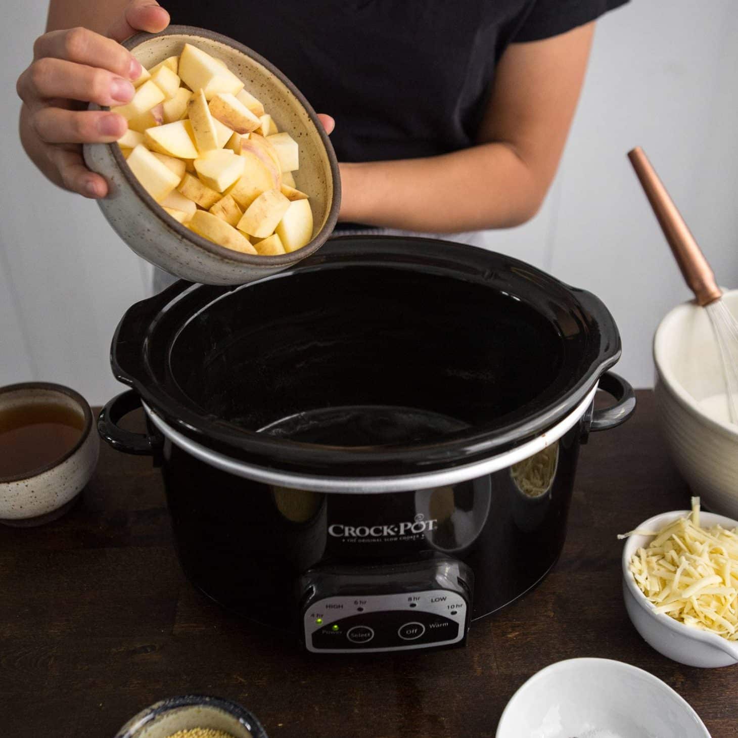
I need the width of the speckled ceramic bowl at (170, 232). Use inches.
6.7 inches, roughly.
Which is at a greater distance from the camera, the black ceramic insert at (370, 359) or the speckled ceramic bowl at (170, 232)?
The black ceramic insert sits farther back.
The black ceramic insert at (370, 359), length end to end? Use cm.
I'd say 39.2 centimeters.
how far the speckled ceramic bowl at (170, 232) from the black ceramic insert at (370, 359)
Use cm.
Close to 28.3 centimeters.
